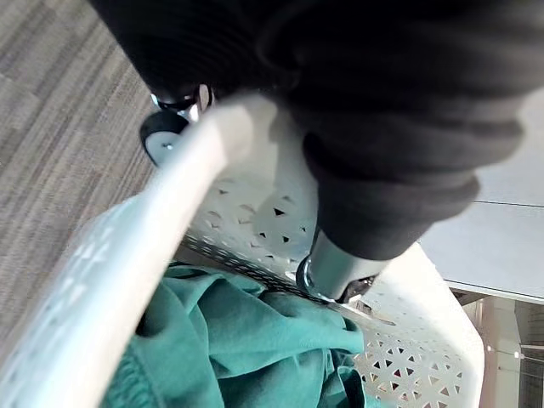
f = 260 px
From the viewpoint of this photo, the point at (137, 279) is 61 millimetres away.
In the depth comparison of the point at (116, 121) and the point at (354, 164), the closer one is the point at (354, 164).
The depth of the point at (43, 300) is 79 millimetres.
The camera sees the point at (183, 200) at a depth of 65 millimetres.
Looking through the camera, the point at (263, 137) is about 65 millimetres away.
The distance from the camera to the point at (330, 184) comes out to 63 millimetres.
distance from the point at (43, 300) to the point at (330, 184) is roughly 93 millimetres
